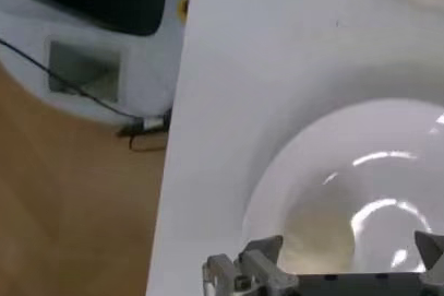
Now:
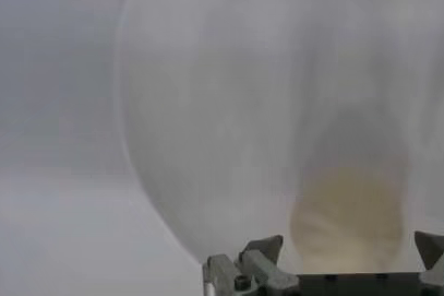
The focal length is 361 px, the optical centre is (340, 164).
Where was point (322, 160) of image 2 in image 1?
hidden
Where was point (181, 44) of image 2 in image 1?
[280, 214]
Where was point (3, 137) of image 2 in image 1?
[165, 257]
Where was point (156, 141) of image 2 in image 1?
hidden
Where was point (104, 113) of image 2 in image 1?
[225, 248]
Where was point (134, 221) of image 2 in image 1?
out of view
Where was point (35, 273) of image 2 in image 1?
out of view
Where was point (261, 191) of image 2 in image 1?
out of view
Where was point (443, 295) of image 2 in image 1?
on the gripper
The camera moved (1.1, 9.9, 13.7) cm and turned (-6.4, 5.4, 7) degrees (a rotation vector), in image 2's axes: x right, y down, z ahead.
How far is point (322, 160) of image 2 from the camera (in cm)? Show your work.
Match in image 1: hidden, so can't triangulate
Estimated depth ≈ 26.8 cm
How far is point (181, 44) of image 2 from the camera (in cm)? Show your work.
Match in image 1: (280, 214)
Lens distortion: small
Corrected for the turn = (280, 214) rotated by (6.4, -5.4, -7) degrees = (249, 183)
Disparity in y = 183 - 44 = 139 px
Pixels from centre = 183 - 164 = 19 px
Depth = (focal length * move down - pixels from centre * move ahead) / disparity = (361 * 9.9 - 19 * 13.7) / 139 = (3573.9 - 260.3) / 139 = 3313.6 / 139 = 23.8 cm
